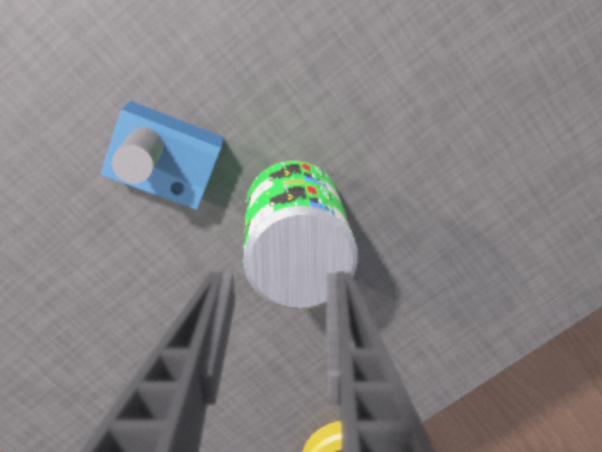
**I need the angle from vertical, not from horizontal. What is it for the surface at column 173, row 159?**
90 deg

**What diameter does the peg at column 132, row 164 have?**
1.0 inches

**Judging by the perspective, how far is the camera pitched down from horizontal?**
68 deg

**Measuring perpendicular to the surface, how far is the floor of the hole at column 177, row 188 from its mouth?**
0.3 inches

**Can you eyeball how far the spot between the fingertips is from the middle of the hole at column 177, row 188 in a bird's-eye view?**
4.3 inches

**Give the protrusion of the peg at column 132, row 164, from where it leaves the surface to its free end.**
1.9 inches

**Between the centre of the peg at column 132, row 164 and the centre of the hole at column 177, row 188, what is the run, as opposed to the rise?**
1.5 inches

